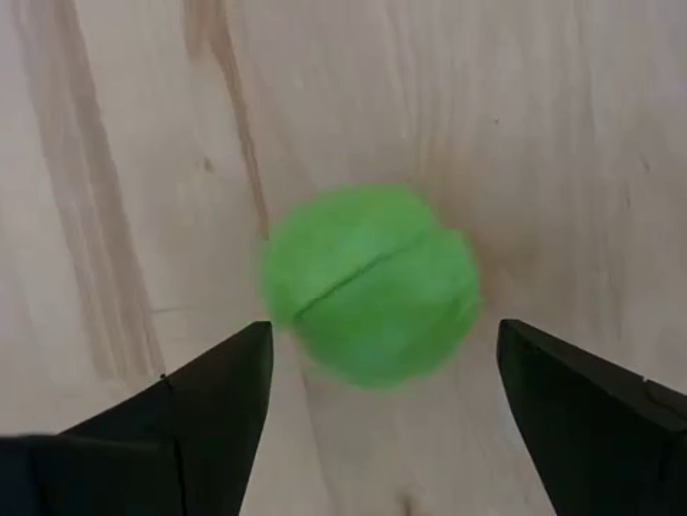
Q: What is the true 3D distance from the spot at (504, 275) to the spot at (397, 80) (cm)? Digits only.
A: 6.2
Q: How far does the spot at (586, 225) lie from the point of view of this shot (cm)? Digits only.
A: 12.6
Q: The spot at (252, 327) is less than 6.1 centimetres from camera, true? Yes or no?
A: no
